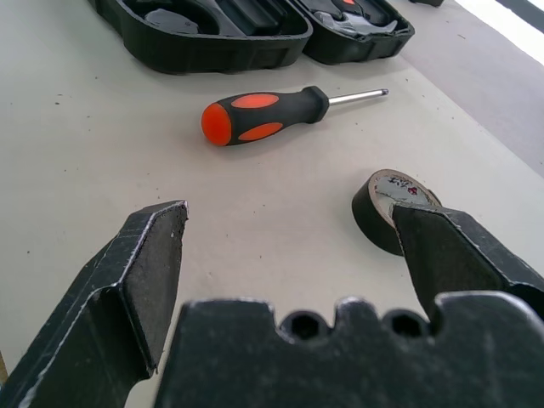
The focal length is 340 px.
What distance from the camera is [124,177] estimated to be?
6.33 inches

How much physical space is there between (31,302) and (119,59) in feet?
0.508

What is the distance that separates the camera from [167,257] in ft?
0.262

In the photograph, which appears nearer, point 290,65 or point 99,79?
point 99,79

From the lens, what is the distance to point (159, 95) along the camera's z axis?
7.94 inches

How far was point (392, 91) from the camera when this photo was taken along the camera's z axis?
31.8cm

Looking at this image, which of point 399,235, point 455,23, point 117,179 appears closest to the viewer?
point 399,235

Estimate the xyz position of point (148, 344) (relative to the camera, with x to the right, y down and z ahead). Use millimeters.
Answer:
(-24, 28, 65)

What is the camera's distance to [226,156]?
0.192 m

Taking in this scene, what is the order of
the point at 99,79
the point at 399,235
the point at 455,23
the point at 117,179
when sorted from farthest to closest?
the point at 455,23, the point at 99,79, the point at 117,179, the point at 399,235

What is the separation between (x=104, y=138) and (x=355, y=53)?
22.8 cm

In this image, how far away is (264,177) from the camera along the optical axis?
0.193 meters

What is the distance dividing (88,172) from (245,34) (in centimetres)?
16.0

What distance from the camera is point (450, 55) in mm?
438

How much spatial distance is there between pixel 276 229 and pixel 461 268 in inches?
4.35

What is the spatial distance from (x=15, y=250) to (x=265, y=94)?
144 mm

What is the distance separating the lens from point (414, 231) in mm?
90

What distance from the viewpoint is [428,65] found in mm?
395

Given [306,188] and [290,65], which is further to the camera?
[290,65]

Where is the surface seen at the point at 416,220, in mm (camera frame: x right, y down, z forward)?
(39, 5, 89)

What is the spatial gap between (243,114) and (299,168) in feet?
0.164

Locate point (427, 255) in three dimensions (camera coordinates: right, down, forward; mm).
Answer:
(39, 14, 84)

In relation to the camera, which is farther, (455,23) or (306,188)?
(455,23)
